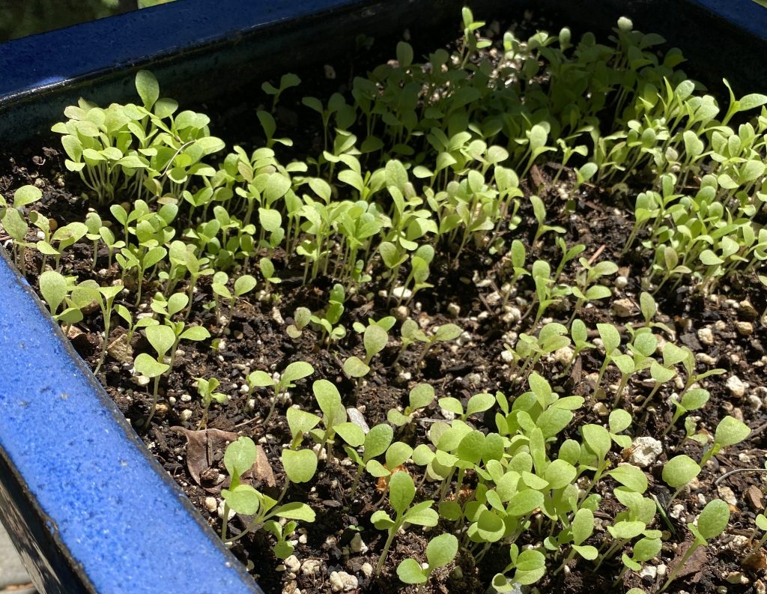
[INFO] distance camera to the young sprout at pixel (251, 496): 38.1cm
